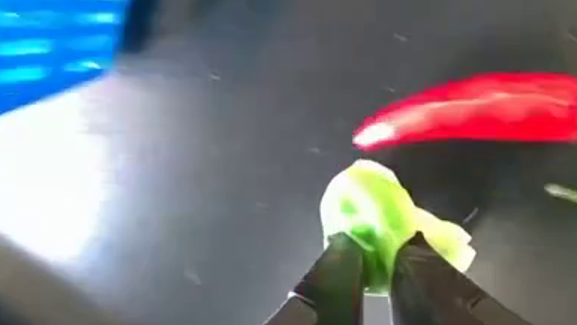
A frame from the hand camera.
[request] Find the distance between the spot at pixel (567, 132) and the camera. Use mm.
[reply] 96 mm
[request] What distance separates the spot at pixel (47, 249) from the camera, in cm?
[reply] 19.8 cm
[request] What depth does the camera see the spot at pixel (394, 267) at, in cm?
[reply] 8.7 cm
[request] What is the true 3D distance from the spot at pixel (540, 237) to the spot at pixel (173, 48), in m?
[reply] 0.116 m
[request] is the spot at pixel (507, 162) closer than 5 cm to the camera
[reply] No
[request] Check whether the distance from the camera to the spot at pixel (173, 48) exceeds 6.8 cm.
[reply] Yes
